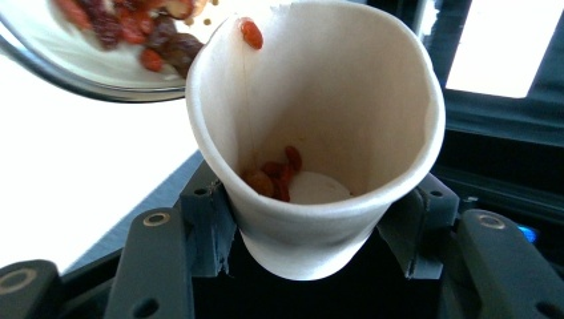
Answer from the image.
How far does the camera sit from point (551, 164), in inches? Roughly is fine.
About 39in from the camera.
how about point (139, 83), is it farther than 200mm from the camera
Nope
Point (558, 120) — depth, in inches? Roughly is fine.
58in, roughly.
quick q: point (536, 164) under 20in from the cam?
Nope
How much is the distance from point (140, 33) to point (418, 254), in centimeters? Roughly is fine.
My estimate is 12cm.
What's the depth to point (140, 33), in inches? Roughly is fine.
About 4in.
